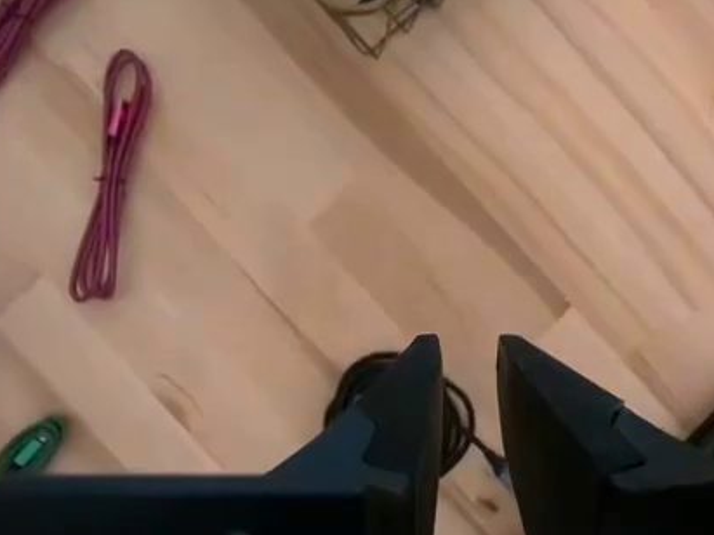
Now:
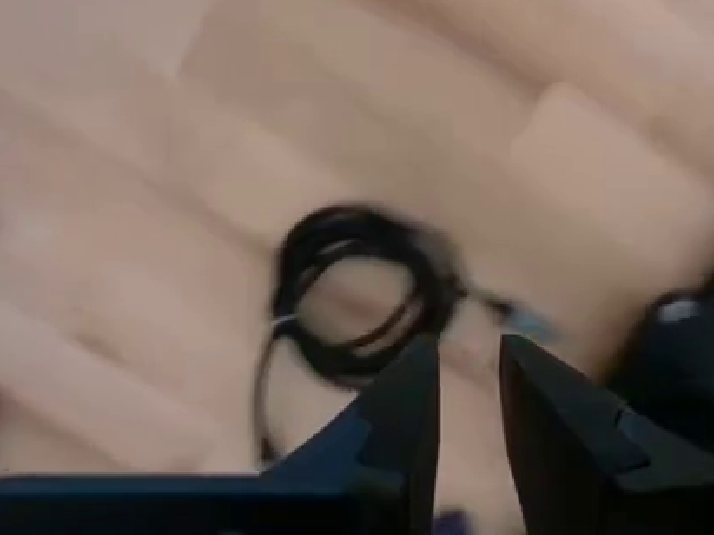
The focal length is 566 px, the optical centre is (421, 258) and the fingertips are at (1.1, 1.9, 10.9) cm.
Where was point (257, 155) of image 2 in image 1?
[348, 300]
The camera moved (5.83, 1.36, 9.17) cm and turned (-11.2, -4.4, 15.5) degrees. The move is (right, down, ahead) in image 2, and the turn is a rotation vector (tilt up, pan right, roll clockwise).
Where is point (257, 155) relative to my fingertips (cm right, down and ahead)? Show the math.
Match in image 1: (348, 300)
Lens distortion: small
With the camera's turn undone = (348, 300) rotated by (11.2, 4.4, -15.5) degrees = (390, 202)
Shift in x = 390 - 257 = 133 px
Pixels from centre = 390 - 421 = -31 px
Depth = (focal length · move right - pixels from centre · move ahead) / shift = (566 · 5.83 - (-31) · 9.17) / 133 = (3299.78 - (-284.27)) / 133 = 3584.05 / 133 = 26.9 cm
Right of the camera = (x - centre x) · depth / focal length = (257 - 421) · 26.9 / 566 = -7.8 cm
Down from the camera = (y - centre y) · depth / focal length = (155 - 258) · 26.9 / 566 = -4.9 cm
From the fingertips = (right, down, depth) - fingertips = (-7.8, -4.9, 26.9) - (1.1, 1.9, 10.9) = (-8.9, -6.8, 16.0) cm
Would closing now pinch that exact spot? no
